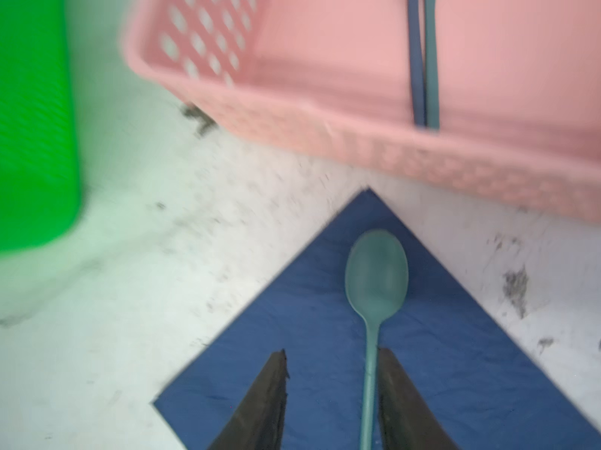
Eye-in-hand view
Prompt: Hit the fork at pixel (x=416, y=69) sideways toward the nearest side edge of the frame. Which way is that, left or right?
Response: right

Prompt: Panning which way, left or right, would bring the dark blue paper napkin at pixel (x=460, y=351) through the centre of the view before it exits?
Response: right

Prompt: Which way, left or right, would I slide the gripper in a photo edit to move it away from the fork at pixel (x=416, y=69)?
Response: left

